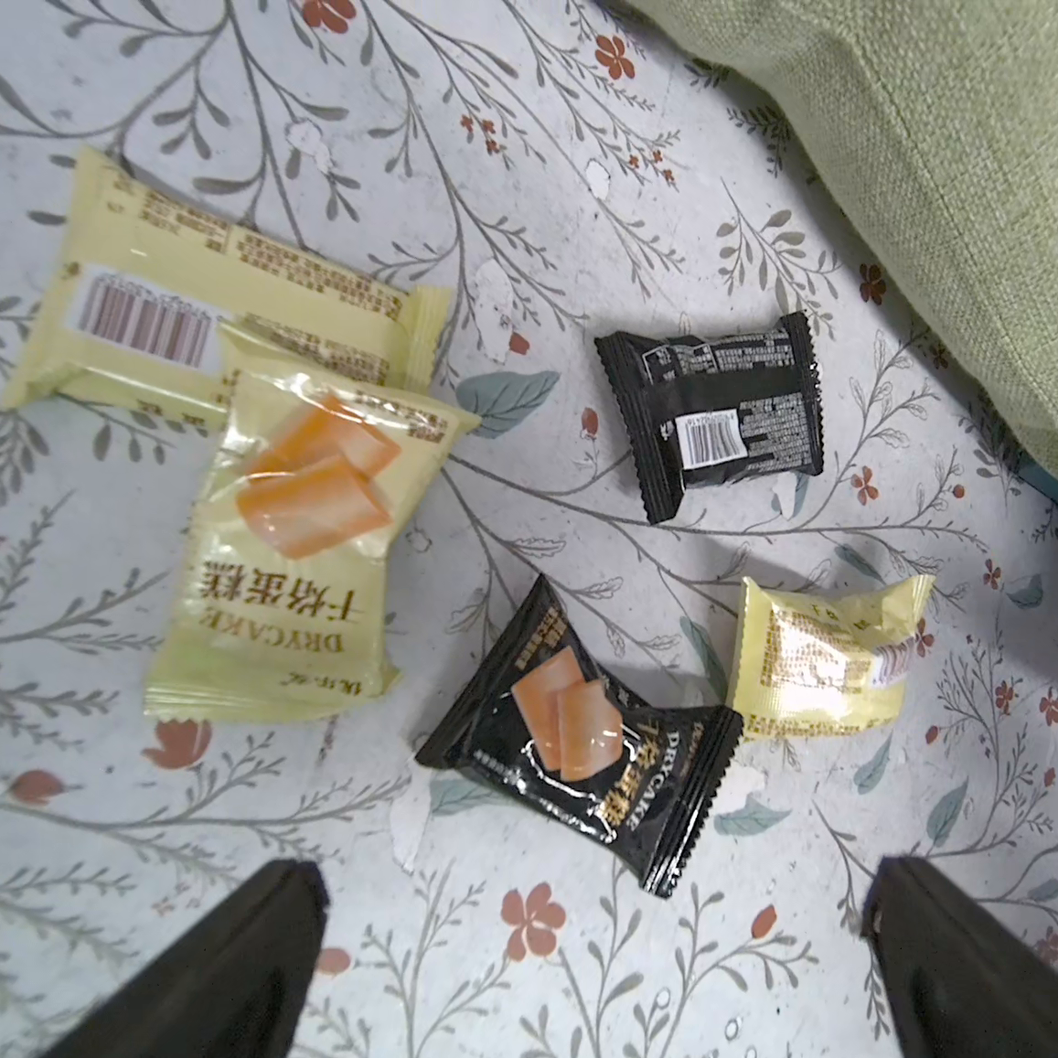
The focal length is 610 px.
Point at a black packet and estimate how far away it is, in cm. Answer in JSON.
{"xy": [639, 806], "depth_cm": 16.3}
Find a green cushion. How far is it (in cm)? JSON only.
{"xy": [1030, 143], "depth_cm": 15.2}
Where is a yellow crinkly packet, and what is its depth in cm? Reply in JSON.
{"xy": [822, 653], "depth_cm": 18.4}
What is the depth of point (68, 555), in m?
0.128
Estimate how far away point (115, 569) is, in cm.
13.2
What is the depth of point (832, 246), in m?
0.241
